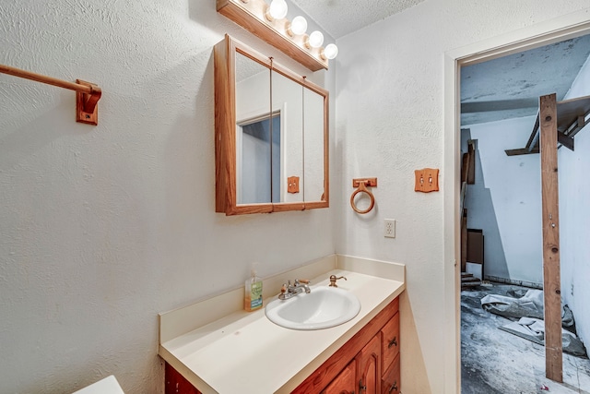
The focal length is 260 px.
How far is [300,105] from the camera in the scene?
1.44 metres

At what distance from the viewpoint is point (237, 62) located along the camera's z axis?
108 centimetres

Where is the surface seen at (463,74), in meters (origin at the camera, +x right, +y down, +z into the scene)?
(1.50, -1.10, 2.35)

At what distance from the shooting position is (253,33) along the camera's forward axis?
4.01ft

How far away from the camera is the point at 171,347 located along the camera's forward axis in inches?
34.7

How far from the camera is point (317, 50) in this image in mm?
1476

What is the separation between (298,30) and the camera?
1296mm

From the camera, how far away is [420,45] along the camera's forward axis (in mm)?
1472

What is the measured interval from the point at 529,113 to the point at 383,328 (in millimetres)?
3852

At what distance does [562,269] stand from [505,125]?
2.10m

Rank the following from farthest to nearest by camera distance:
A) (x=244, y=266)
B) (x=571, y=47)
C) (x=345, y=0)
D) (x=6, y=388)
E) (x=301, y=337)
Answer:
(x=571, y=47)
(x=345, y=0)
(x=244, y=266)
(x=301, y=337)
(x=6, y=388)

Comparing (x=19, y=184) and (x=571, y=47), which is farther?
(x=571, y=47)

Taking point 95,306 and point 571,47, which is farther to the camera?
point 571,47

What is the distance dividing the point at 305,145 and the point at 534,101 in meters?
3.16

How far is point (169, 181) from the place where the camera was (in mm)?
937

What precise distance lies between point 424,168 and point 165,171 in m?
1.29

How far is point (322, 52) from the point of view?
150 cm

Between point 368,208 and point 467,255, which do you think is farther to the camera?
point 467,255

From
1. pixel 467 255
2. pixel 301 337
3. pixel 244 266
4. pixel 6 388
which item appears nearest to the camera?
pixel 6 388

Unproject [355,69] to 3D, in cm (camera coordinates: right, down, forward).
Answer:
(39, -82, 170)

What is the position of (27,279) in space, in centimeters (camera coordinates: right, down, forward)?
(-68, 21, 67)

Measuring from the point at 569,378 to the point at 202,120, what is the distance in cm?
277

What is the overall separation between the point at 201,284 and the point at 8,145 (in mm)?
699
